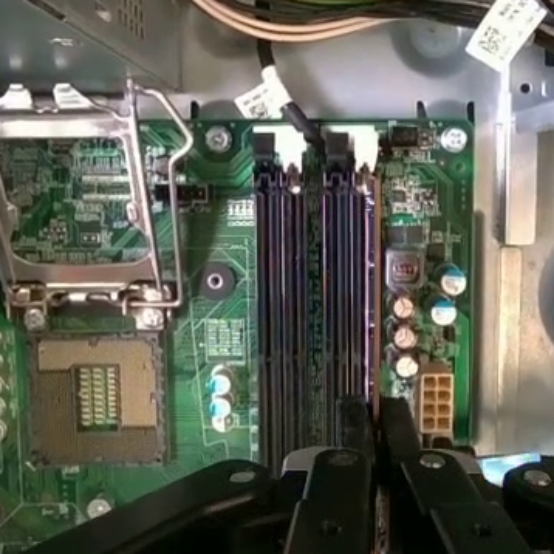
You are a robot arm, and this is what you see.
Width-wise, the empty CPU socket comes in at 4.0 cm.
From the look of it, the empty CPU socket is 19.0 cm from the camera.
